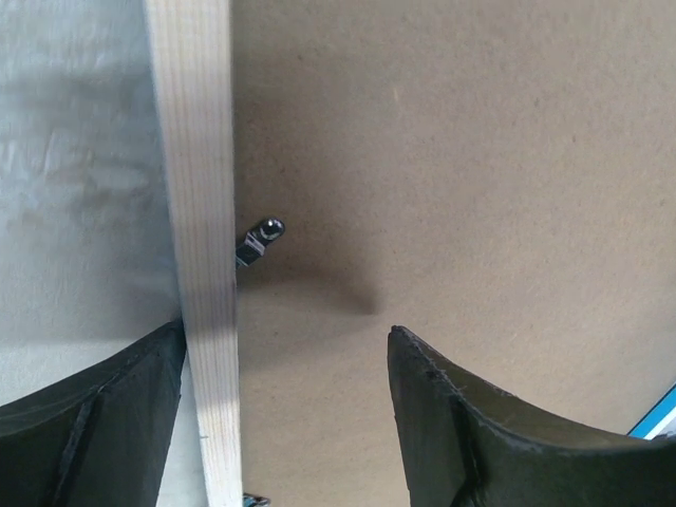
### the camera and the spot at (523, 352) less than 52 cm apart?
yes

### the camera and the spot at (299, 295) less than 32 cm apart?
yes

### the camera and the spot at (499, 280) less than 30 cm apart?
yes

